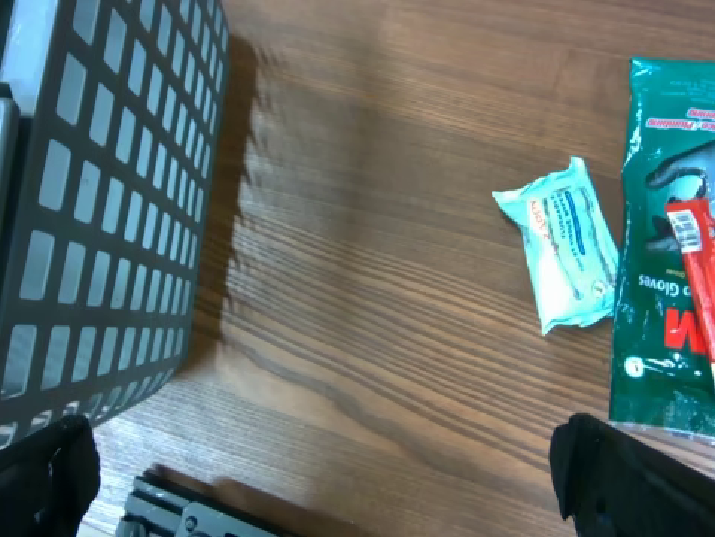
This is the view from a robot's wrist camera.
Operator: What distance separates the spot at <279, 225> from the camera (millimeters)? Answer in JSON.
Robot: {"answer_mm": 421}
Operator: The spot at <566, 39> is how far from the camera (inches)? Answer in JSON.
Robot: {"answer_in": 17.0}
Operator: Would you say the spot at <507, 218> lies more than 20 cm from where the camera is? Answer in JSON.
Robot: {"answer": true}
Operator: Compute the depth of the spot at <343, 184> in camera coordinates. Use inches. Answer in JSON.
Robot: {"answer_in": 16.7}
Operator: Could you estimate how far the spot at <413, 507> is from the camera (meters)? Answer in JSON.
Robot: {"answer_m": 0.380}
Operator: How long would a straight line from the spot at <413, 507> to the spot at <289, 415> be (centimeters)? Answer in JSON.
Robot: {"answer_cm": 12.1}
